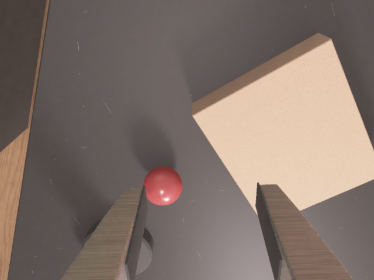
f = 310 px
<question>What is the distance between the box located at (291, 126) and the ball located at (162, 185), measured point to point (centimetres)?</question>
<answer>About 14.1 centimetres, straight-line.</answer>
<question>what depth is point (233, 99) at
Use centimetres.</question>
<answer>Approximately 28.3 centimetres.</answer>
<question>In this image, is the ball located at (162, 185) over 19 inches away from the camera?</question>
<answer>No.</answer>
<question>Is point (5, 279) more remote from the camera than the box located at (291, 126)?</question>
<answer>Yes.</answer>
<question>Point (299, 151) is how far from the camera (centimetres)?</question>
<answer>About 30.6 centimetres from the camera.</answer>
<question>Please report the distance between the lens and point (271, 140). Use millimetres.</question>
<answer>About 301 millimetres from the camera.</answer>
